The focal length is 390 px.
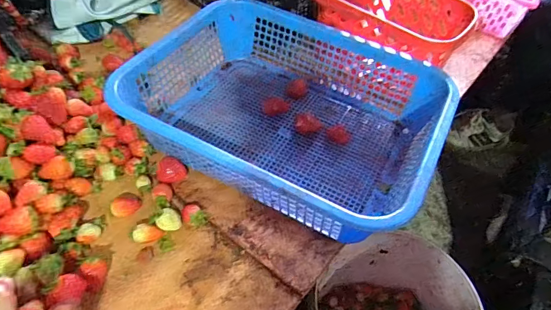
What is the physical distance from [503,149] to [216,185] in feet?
2.970

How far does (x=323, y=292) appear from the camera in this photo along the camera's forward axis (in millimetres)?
775

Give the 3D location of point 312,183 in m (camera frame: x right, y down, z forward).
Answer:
(0.049, 0.037, 0.508)

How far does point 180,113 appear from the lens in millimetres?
573

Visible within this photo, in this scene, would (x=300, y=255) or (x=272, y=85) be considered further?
(x=272, y=85)

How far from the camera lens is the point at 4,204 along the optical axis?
0.439 meters

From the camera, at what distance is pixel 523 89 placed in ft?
3.133

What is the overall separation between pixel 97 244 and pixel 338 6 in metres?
0.485

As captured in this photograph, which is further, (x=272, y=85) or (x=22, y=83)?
(x=272, y=85)

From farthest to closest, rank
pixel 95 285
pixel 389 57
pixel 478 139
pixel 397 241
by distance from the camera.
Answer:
pixel 478 139, pixel 397 241, pixel 389 57, pixel 95 285

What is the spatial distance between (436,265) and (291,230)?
34.0 centimetres

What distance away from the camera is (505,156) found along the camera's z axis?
41.91 inches

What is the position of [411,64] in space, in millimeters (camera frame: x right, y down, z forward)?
(194, -129, 548)

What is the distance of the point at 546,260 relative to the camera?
2.136ft

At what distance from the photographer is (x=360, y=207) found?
489mm

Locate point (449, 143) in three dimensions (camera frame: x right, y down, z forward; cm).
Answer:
(50.3, -3.3, 111.2)

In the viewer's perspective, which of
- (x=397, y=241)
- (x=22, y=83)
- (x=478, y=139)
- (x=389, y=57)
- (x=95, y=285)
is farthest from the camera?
(x=478, y=139)

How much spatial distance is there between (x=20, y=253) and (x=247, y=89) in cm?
36.0

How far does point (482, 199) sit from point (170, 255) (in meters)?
0.924

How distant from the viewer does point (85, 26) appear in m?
0.668

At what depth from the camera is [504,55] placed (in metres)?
0.981

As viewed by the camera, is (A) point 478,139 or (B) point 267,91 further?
(A) point 478,139

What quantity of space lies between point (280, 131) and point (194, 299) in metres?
0.254
